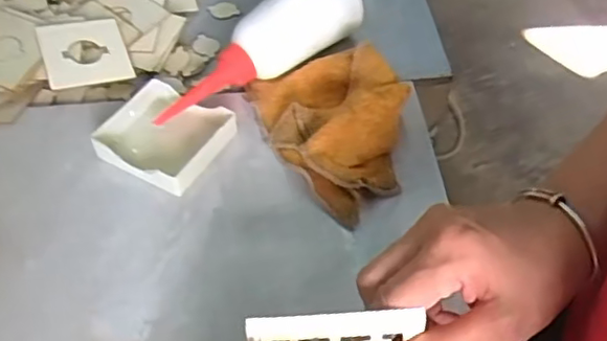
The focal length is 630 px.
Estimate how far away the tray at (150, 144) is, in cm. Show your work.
Edge pixels: (91, 142), (235, 118)
Physical size ≈ 10.3 cm
Apparent size = √((235 − 91)² + (142 − 118)²) = 146 px
Distance = focal length × physical size / apparent size = 630 × 10.3 / 146 = 44.4 cm
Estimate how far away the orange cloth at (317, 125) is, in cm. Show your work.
Edge pixels: (247, 85), (357, 225)
Physical size ≈ 12.3 cm
Apparent size = √((357 − 247)² + (225 − 85)²) = 178 px
Distance = focal length × physical size / apparent size = 630 × 12.3 / 178 = 43.5 cm
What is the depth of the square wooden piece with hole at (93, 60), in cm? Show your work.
Edge pixels: (42, 59), (126, 47)
Physical size ≈ 6.6 cm
Apparent size = √((126 − 42)² + (59 − 47)²) = 85 px
Distance = focal length × physical size / apparent size = 630 × 6.6 / 85 = 48.9 cm
